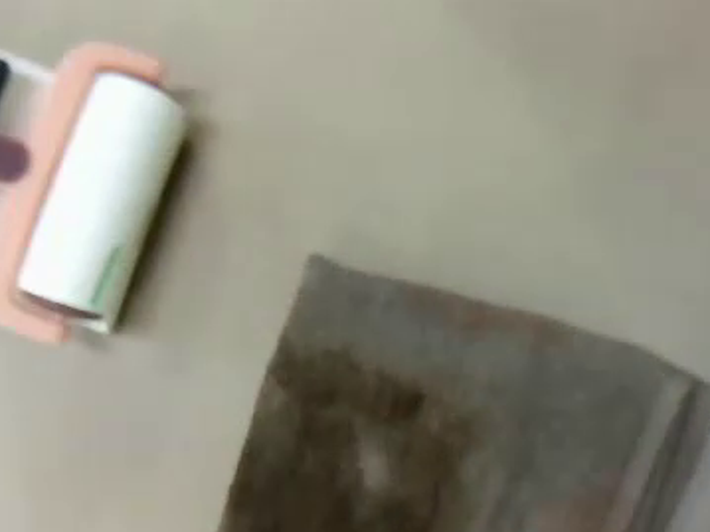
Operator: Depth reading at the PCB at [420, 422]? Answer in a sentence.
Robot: This photo doesn't show any PCB.
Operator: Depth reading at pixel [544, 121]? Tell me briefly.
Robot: Roughly 287mm.
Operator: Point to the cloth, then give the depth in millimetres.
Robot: [443, 501], 244mm
